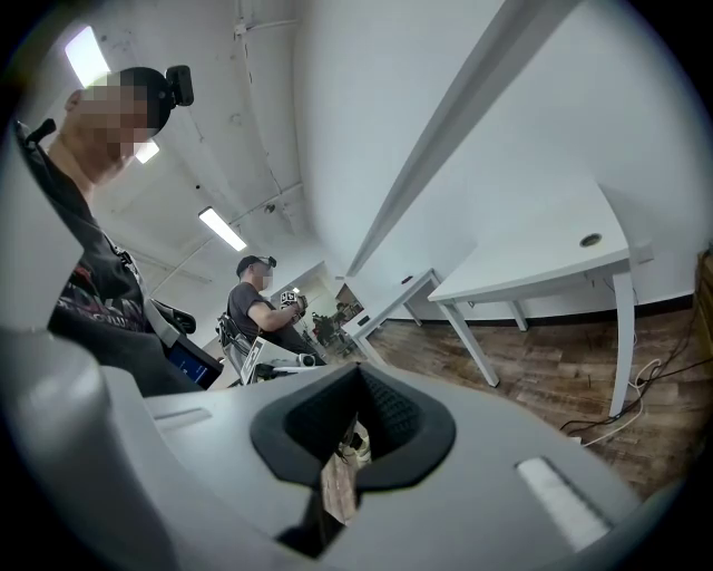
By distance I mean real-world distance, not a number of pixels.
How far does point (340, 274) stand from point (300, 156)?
8.161ft

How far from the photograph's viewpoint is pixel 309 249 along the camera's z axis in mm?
3867

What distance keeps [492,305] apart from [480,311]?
0.174 m

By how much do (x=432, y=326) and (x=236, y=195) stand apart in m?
3.384

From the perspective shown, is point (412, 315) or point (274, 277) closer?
point (412, 315)

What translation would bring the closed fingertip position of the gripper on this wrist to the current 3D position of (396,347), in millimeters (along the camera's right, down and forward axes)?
(525, 907, 2186)

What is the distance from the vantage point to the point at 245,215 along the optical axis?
2.417 metres

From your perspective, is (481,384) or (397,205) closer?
(481,384)

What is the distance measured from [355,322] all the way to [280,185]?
241.2cm

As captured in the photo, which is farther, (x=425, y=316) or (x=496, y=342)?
(x=425, y=316)

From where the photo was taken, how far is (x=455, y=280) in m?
0.765

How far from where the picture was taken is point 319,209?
8.637ft

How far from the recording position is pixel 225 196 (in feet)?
6.236

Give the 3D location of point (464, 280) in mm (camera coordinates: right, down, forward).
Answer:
(467, -1, 683)

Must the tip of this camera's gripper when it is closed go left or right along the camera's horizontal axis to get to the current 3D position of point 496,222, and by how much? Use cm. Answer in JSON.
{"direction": "right", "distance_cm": 82.2}

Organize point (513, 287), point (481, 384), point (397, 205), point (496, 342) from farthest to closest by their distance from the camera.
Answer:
point (397, 205), point (496, 342), point (481, 384), point (513, 287)

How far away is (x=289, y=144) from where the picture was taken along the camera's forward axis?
1.781 metres

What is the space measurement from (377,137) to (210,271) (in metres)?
4.080

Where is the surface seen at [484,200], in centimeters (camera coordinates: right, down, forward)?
(72.7, -47.3, 79.7)

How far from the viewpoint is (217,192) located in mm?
1751

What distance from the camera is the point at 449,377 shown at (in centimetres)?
114.5

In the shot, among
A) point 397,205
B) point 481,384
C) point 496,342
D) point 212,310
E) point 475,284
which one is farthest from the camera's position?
point 212,310

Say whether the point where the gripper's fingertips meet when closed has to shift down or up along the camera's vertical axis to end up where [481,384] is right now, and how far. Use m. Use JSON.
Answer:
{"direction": "down", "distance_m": 0.639}

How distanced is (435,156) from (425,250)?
811 mm

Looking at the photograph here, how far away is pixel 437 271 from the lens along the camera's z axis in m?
1.514

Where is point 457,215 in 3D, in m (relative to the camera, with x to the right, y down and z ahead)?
(0.666, -0.445, 1.015)

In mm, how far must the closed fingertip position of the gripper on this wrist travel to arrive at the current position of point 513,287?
556
